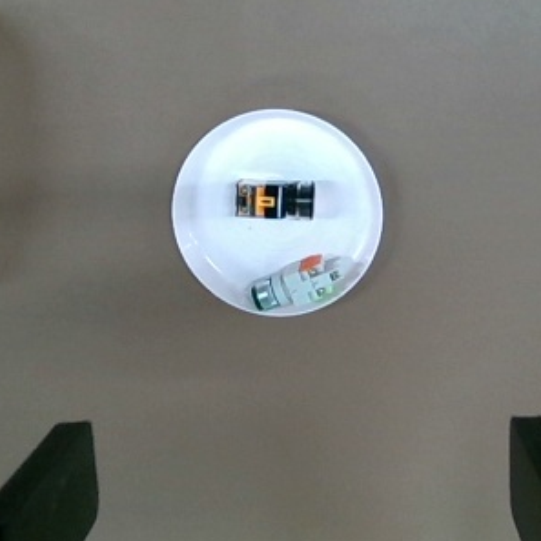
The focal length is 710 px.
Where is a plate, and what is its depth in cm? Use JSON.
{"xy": [228, 250], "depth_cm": 63.7}
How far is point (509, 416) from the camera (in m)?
0.66
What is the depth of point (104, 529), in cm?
68.8
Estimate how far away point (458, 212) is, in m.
0.63
